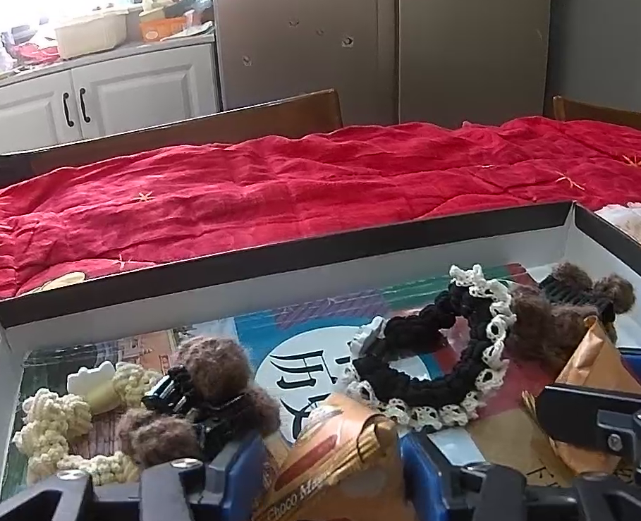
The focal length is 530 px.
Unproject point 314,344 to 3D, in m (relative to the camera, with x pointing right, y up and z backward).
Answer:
(-0.003, -0.037, -0.228)

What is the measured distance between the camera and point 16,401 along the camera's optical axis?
19.9 cm

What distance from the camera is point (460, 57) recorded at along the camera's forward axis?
1.30 m

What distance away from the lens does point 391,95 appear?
1.32 metres

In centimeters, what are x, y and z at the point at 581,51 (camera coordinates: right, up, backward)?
(72.3, 60.7, -127.0)

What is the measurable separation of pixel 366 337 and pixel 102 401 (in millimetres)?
106

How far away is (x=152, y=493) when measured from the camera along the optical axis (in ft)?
0.29

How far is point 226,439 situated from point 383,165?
1.105 ft

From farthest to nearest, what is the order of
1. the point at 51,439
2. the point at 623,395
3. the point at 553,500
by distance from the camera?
the point at 51,439
the point at 623,395
the point at 553,500

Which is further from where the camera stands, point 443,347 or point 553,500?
point 443,347

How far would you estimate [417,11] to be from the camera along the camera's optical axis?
122.9 centimetres

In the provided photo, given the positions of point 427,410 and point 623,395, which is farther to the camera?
point 427,410

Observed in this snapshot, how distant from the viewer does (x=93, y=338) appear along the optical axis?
0.754 ft

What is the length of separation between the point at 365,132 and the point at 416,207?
16.2 centimetres

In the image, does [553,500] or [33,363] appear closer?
[553,500]

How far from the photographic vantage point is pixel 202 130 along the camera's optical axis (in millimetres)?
640

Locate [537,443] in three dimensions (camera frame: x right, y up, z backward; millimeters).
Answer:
(80, -66, -174)

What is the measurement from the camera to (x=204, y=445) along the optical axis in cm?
13.8

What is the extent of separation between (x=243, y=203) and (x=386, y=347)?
190 millimetres

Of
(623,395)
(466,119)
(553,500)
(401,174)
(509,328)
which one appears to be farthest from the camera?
(466,119)

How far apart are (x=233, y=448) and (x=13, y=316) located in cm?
16.0

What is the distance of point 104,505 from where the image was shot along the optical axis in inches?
3.42

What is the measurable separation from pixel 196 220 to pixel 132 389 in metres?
0.19
